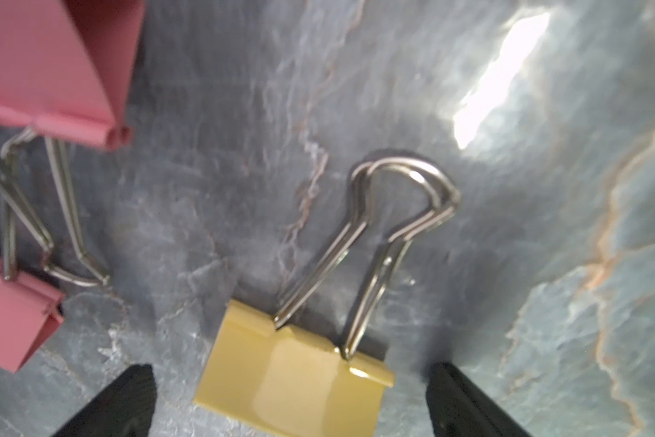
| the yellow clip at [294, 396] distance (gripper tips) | 0.9 cm |
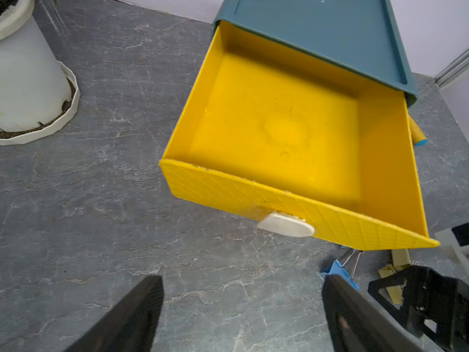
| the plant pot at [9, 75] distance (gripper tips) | 36.7 cm |
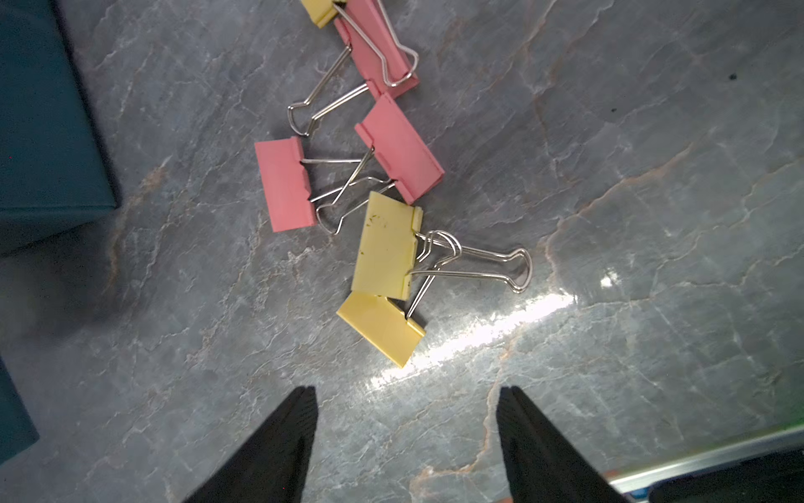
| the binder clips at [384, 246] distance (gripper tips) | 7.7 cm |
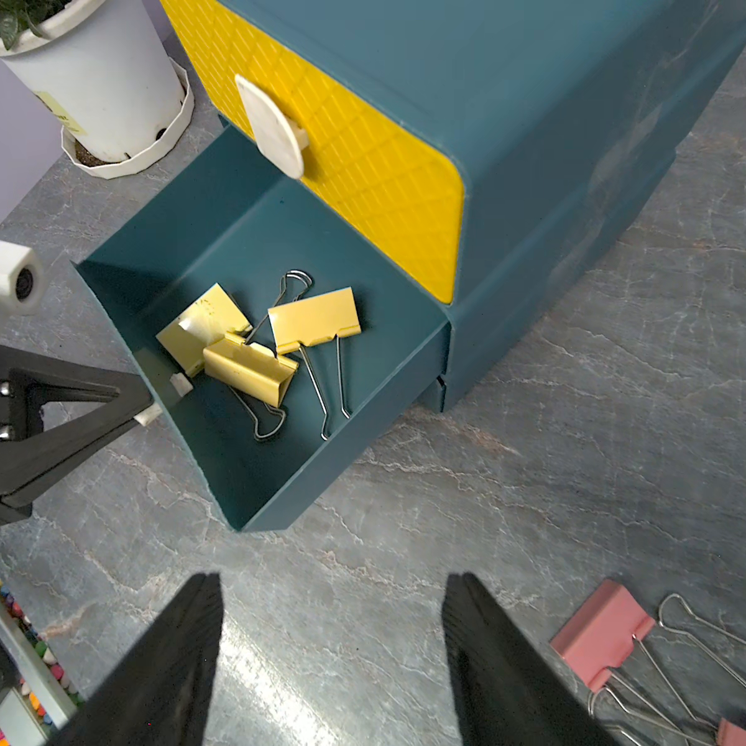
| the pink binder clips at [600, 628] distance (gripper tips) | 21.9 cm |
